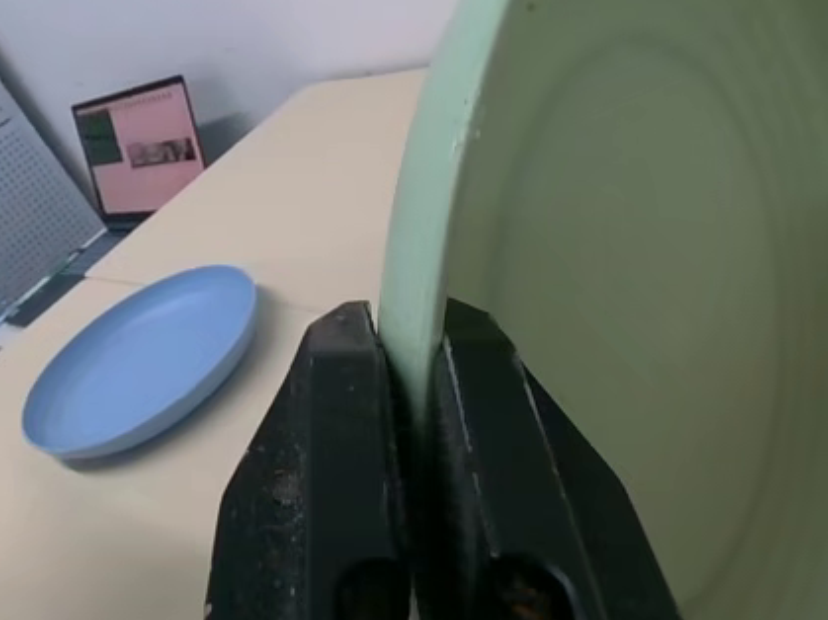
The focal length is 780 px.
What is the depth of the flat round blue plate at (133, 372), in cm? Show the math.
Physical span: about 18.5 cm
Edge pixels: (37, 445), (253, 283)
Span in the image = sqrt((253 - 37)^2 + (445 - 283)^2) = 270 px
Distance = focal length * physical span / span in the image = 780 * 18.5 / 270 = 53.4 cm
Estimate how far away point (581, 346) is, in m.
0.13
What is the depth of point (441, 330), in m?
0.08
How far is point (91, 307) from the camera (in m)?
0.72
